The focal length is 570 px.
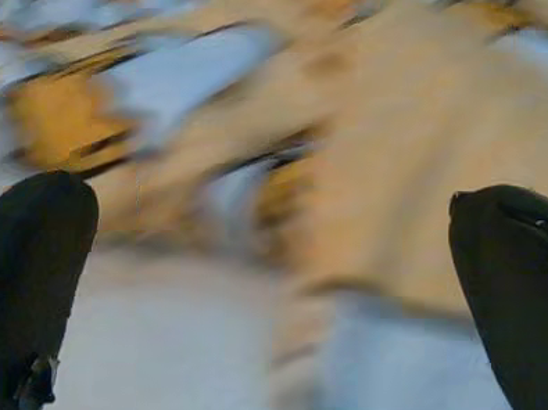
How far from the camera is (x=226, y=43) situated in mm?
348

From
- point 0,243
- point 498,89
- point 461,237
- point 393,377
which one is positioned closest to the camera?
point 0,243

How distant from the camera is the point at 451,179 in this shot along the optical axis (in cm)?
26.5

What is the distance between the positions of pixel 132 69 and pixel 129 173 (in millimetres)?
74

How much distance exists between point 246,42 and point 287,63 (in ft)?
0.105

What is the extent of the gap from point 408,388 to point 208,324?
4.00 inches

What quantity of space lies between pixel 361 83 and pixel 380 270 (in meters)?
0.107

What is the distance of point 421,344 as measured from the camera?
240 millimetres

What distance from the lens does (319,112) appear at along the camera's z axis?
0.978 feet

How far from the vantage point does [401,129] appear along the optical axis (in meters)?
0.280

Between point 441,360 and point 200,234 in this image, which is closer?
point 441,360

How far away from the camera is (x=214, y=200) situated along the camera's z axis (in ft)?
0.934

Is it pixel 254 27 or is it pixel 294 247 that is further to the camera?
pixel 254 27

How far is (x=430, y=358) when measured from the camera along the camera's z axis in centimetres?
23.9

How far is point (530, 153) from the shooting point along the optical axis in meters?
0.268

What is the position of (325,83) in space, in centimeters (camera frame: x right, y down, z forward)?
(2.8, -6.6, 31.1)

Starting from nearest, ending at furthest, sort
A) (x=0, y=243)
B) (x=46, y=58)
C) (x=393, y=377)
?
(x=0, y=243) < (x=393, y=377) < (x=46, y=58)

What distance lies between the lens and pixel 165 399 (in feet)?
0.877

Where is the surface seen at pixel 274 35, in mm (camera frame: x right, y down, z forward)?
(0, -109, 361)

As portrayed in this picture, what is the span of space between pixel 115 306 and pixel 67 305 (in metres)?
0.220

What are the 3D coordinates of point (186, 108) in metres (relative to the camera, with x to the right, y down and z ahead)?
(-0.047, -0.051, 0.300)

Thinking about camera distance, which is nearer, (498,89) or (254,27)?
(498,89)

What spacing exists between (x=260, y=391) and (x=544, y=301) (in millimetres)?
199
